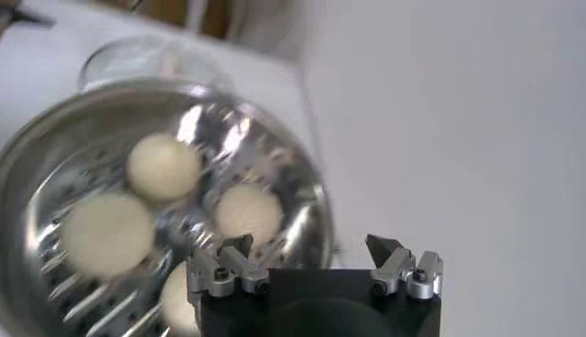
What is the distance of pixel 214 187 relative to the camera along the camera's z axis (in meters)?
0.35

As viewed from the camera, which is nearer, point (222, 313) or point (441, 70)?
point (222, 313)

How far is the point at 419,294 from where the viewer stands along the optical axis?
0.15 metres

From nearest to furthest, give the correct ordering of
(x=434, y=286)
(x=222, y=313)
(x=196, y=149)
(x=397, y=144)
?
1. (x=222, y=313)
2. (x=434, y=286)
3. (x=196, y=149)
4. (x=397, y=144)

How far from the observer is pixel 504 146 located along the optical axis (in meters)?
0.34

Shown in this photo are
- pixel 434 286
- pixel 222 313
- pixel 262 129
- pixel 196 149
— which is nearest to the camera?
pixel 222 313

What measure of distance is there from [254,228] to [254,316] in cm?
20.4

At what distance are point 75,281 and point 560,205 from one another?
45.6 centimetres

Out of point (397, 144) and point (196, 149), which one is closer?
point (196, 149)

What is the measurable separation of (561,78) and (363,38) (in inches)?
16.08

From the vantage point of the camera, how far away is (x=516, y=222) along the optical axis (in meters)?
0.32

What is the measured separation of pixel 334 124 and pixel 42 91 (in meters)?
0.54

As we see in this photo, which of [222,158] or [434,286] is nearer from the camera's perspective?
[434,286]

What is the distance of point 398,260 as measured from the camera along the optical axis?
170 millimetres

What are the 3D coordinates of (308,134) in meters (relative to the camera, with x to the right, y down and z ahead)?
(0.025, -0.082, 0.656)

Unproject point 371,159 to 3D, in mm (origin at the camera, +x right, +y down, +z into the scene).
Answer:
(140, -23, 568)

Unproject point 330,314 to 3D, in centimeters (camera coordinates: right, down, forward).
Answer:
(1.4, 6.1, 12.9)

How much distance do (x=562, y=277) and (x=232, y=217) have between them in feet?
1.07

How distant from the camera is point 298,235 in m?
0.35

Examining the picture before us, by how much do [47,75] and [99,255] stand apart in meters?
0.38

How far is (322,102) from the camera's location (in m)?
0.72

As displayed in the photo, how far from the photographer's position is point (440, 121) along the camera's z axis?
0.43m

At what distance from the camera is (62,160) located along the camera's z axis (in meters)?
0.30
